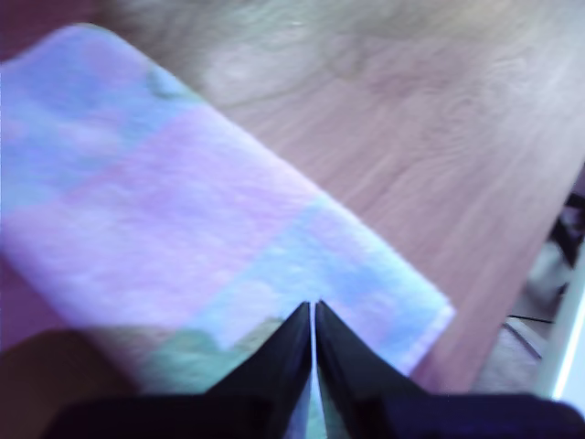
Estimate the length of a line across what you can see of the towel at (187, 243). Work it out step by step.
Physical size ≈ 12.3 cm
Edges: (103, 351), (263, 147)
Size in pixels = √((263 - 103)² + (351 - 147)²) = 259 px
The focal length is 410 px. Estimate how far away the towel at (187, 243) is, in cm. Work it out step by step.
Distance from the camera = focal length · physical size / size in pixels = 410 · 12.3 / 259 = 19.5 cm
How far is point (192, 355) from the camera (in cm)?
15.6
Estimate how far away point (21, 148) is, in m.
0.190
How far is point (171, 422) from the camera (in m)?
0.055
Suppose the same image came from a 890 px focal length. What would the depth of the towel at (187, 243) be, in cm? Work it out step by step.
Distance from the camera = focal length · physical size / size in pixels = 890 · 12.3 / 259 = 42.3 cm
